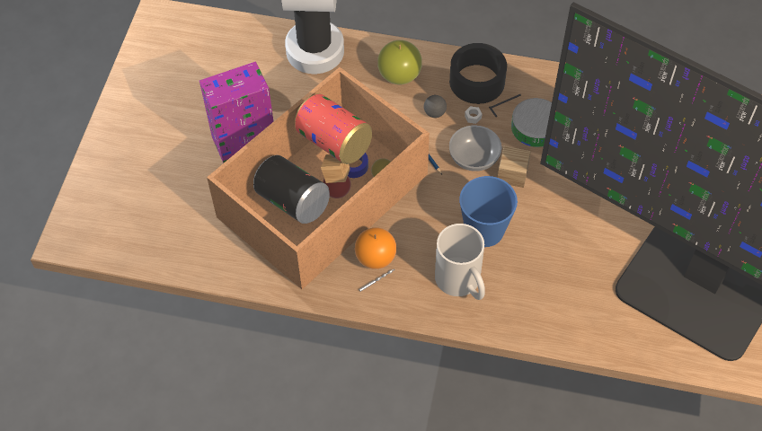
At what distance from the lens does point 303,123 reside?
1.880 meters

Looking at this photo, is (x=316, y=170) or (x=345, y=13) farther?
(x=345, y=13)

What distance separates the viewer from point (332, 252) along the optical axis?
6.158 ft

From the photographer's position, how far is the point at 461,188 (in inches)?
77.58

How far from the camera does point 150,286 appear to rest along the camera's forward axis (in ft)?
6.218

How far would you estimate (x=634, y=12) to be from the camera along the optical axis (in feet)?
10.442

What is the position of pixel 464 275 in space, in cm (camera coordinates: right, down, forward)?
(12.8, 9.2, 180.4)

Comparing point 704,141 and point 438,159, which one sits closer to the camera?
point 704,141

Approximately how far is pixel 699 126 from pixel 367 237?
1.809 ft

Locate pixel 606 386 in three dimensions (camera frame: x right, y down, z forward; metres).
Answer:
(0.502, 0.380, 2.609)

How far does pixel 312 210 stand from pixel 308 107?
0.166 metres

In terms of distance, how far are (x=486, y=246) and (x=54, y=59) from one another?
1.656 meters

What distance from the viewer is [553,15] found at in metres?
3.179

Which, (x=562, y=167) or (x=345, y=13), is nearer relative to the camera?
(x=562, y=167)

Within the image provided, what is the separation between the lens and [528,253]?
1903mm

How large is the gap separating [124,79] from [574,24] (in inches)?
35.14

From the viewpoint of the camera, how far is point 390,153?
2.006 m
